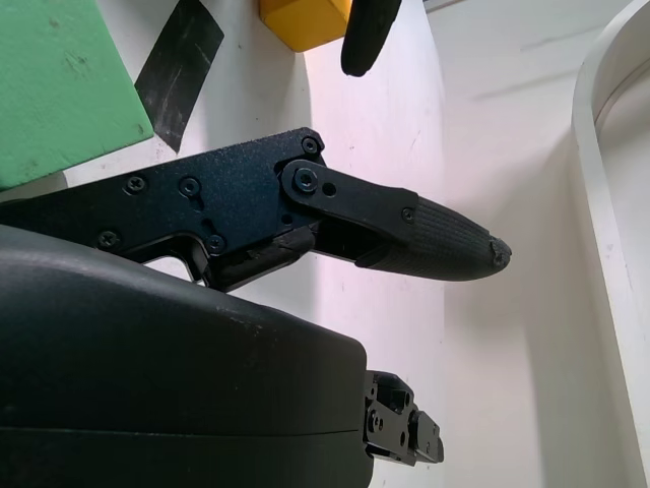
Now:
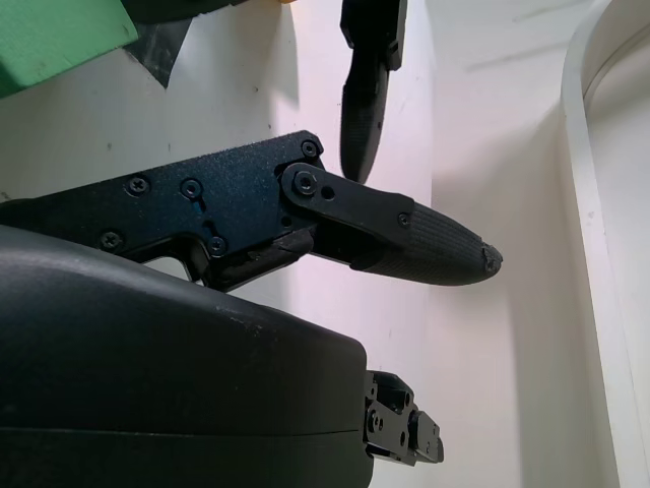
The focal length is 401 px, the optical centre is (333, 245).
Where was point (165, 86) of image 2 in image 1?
[176, 151]
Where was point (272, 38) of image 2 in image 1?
[285, 87]
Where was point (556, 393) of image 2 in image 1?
[582, 434]
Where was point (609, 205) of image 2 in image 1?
[628, 234]
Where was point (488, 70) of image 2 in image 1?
[496, 99]
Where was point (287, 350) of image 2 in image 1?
on the gripper
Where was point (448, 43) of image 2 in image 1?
[455, 73]
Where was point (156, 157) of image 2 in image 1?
hidden
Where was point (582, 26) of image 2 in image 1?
[591, 56]
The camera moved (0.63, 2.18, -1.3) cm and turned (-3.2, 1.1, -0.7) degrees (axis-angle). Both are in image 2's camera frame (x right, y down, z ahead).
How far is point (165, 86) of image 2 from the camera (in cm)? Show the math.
In image 1: (176, 151)
Lens distortion: small
Corrected for the turn = (176, 151) rotated by (3.2, -1.1, 0.7) degrees = (166, 124)
Parallax in y = 124 - 86 = 38 px
Pixels from centre = 124 - 245 = -121 px
Depth = (focal length × move down - pixels from centre × move ahead) / parallax = (401 × 2.18 - (-121) × (-1.3)) / 38 = (874.18 - 157.3) / 38 = 716.88 / 38 = 18.9 cm
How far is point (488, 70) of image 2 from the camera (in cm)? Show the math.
In image 1: (496, 99)
Lens distortion: small
Corrected for the turn = (496, 99) rotated by (3.2, -1.1, 0.7) degrees = (493, 76)
Parallax in y = 76 - 70 = 6 px, too small to triangulate
Depth by eye ≈ 94.5 cm
